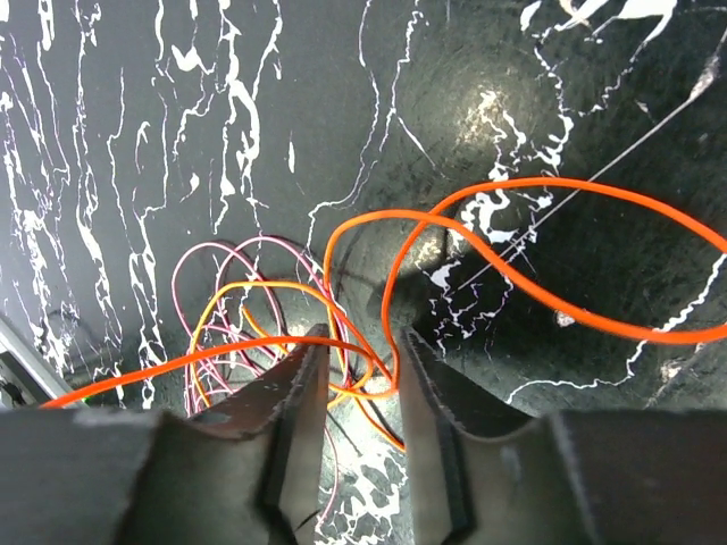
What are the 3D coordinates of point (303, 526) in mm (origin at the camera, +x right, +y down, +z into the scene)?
(-12, 48, 86)

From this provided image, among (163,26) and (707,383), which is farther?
(163,26)

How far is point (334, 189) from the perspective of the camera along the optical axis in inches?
5.88

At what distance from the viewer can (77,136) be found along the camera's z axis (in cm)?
23.5

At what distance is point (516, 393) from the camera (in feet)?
0.443

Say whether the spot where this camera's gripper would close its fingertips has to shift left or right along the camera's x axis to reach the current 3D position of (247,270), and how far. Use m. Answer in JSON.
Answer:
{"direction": "left", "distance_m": 0.050}

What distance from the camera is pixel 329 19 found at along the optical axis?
0.130 meters

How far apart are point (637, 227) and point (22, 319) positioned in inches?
18.76

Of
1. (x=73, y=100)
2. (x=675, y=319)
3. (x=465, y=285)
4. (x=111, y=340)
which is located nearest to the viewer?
(x=675, y=319)

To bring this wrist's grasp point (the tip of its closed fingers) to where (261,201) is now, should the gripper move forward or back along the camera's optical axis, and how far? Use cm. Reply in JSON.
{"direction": "forward", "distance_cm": 2.2}

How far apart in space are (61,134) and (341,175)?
0.639 feet

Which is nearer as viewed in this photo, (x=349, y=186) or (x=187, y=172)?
(x=349, y=186)

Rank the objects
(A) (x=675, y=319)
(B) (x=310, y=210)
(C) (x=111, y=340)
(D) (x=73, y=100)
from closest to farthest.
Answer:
(A) (x=675, y=319) < (B) (x=310, y=210) < (D) (x=73, y=100) < (C) (x=111, y=340)

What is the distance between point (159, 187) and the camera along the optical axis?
20.7 centimetres

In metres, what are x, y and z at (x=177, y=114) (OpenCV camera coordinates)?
(-0.079, -0.068, 0.183)

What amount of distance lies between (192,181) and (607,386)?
173mm

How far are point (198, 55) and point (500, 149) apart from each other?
121 millimetres

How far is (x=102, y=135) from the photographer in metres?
0.221

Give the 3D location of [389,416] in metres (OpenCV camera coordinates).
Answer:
(0.008, 0.053, 0.169)

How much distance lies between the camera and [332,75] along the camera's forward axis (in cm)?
13.6

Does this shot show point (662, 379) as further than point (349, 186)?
No

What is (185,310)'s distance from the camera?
22.9 centimetres

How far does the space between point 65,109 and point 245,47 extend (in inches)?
5.71

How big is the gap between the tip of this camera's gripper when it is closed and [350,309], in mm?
16

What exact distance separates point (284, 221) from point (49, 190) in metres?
0.203

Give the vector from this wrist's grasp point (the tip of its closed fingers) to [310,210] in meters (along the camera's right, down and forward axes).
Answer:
(-0.019, -0.043, 0.009)

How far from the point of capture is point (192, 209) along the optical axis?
19.8cm
